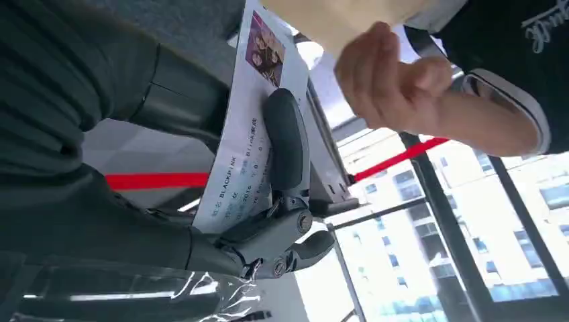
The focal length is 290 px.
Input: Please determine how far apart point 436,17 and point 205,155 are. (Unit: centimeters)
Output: 240.6 cm.
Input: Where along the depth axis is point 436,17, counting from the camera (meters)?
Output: 0.750 m.
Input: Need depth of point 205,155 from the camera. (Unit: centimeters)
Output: 282.9 cm.
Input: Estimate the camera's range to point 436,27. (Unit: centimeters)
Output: 79.2 cm.
